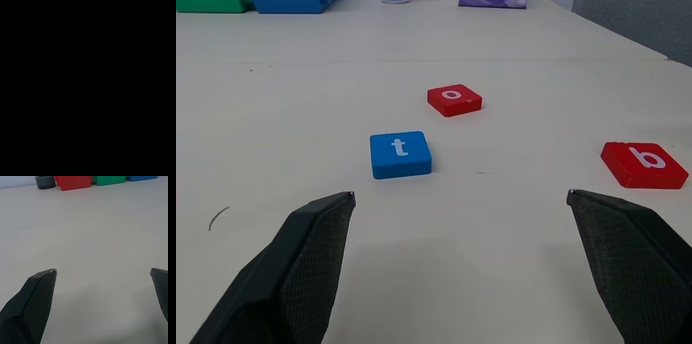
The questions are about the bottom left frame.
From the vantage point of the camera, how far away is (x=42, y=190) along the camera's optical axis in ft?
1.628

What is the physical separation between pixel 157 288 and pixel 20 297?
0.083 meters

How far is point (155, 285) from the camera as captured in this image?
9.2 cm

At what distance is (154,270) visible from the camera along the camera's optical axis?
93 millimetres

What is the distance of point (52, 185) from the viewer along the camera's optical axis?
0.506m

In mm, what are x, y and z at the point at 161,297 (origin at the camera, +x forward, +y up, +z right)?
(84, -24, 50)

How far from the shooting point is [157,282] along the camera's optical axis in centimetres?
8.9

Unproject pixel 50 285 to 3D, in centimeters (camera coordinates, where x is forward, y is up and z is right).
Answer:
(9.1, -1.6, -2.2)

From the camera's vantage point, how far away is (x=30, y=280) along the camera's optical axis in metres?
0.074

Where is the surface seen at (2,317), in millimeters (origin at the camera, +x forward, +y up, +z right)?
(59, -24, -34)

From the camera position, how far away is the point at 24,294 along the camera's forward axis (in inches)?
2.56

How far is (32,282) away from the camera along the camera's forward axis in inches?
2.84

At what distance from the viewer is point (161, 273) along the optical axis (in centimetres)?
8.5

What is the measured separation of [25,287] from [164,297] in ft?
0.261

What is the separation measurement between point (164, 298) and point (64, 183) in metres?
0.470

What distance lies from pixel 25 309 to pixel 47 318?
27mm
